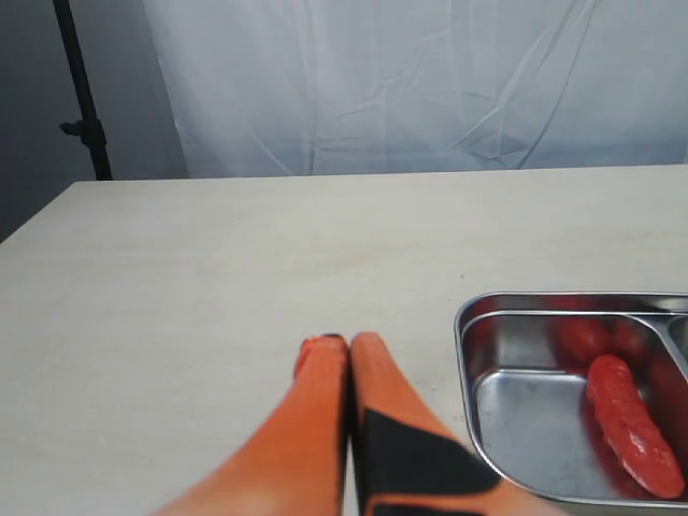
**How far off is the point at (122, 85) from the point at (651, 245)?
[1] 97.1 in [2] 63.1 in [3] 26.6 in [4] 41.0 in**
[3] 26.6 in

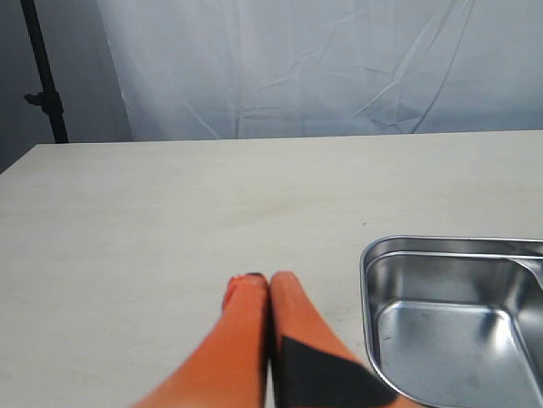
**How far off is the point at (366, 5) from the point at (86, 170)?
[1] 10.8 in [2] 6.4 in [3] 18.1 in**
[3] 18.1 in

